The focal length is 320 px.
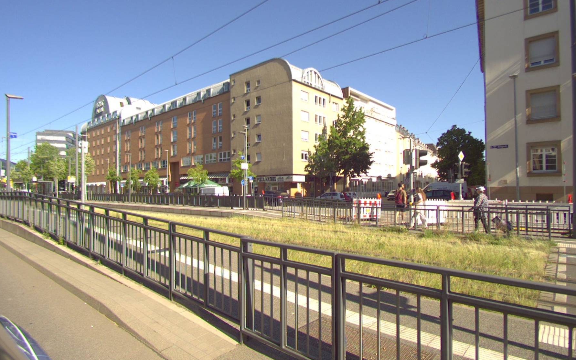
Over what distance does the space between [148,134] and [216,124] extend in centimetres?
2489

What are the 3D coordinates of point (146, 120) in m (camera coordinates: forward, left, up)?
(72.10, 31.92, 12.95)

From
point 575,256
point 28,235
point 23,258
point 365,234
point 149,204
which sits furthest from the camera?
point 149,204

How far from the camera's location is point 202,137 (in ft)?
189

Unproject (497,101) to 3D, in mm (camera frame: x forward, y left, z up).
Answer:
(21069, -13507, 4888)

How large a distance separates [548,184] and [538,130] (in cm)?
322

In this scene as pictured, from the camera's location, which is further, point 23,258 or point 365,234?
point 365,234

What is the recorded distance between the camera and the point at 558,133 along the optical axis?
19.1 meters

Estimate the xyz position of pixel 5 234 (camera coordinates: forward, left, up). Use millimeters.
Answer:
(9875, 8812, -1658)

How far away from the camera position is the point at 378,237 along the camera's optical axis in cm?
997

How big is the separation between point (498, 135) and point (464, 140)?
35253 millimetres

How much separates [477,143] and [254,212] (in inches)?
1826

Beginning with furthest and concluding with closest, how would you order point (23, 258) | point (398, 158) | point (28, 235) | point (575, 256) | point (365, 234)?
point (398, 158), point (365, 234), point (28, 235), point (575, 256), point (23, 258)

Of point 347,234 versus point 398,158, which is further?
point 398,158

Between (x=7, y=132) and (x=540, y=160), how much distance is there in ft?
102

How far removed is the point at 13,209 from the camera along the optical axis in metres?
10.5

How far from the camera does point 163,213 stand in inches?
843

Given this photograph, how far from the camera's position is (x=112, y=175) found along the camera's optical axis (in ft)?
227

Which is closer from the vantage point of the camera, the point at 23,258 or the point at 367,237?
the point at 23,258

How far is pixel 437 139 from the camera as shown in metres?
54.9

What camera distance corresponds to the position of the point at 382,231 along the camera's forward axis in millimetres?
11373

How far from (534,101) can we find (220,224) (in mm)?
19991

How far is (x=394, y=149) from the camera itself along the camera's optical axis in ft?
233
